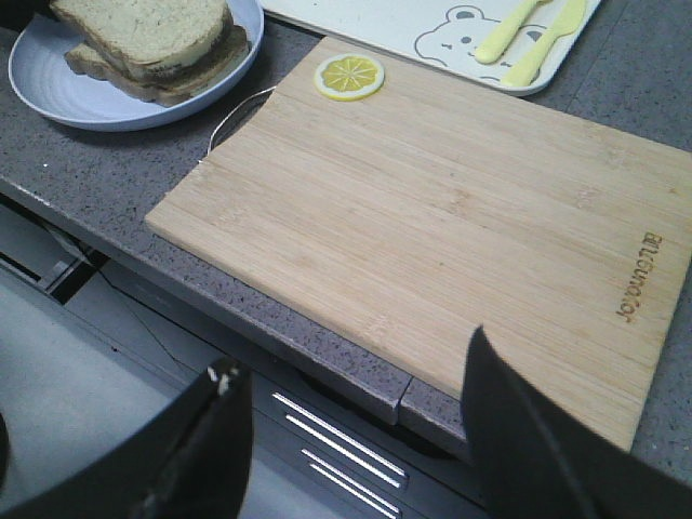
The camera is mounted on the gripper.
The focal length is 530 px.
the bread near [152, 40] ahead of fingertips along the tool axis (m): 0.359
the bread near [152, 40] side relative to gripper (left/right): left
